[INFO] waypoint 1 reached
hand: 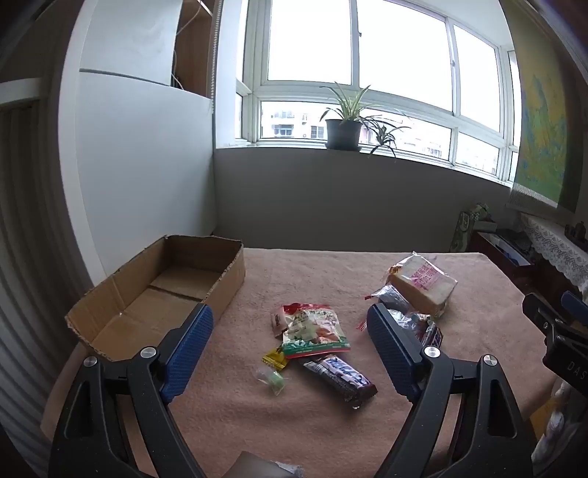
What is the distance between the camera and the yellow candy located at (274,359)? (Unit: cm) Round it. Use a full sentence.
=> The yellow candy located at (274,359) has a depth from the camera of 23 cm.
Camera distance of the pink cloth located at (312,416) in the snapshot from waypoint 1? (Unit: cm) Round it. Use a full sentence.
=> The z-distance from the camera to the pink cloth located at (312,416) in the snapshot from waypoint 1 is 17 cm.
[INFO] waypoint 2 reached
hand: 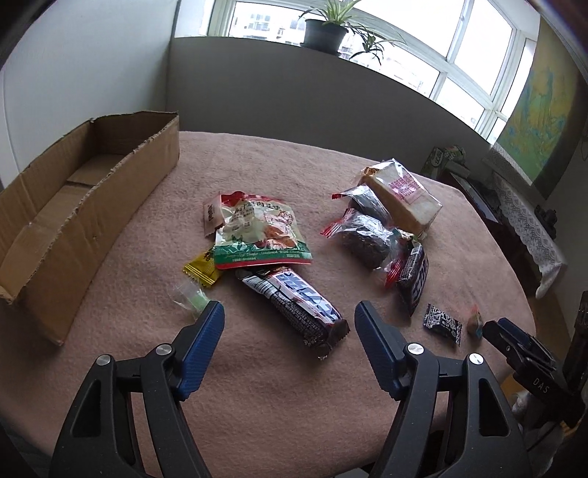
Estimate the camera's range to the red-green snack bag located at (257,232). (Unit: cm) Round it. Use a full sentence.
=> From where the picture was taken, the red-green snack bag located at (257,232) is about 19 cm away.
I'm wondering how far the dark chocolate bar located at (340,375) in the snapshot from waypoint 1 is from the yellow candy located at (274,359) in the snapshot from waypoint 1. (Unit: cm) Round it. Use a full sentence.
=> The Euclidean distance from the yellow candy located at (274,359) in the snapshot from waypoint 1 to the dark chocolate bar located at (340,375) in the snapshot from waypoint 1 measures 8 cm.
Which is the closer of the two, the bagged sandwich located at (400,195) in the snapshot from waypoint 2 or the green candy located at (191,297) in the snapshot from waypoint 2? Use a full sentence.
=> Between the green candy located at (191,297) in the snapshot from waypoint 2 and the bagged sandwich located at (400,195) in the snapshot from waypoint 2, the nearer to the camera turns out to be the green candy.
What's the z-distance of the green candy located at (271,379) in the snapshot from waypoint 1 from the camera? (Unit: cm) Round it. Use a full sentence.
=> The green candy located at (271,379) in the snapshot from waypoint 1 sits 20 cm from the camera.
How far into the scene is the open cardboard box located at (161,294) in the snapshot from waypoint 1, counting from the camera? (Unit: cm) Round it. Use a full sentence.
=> The camera is separated from the open cardboard box located at (161,294) in the snapshot from waypoint 1 by 32 cm.
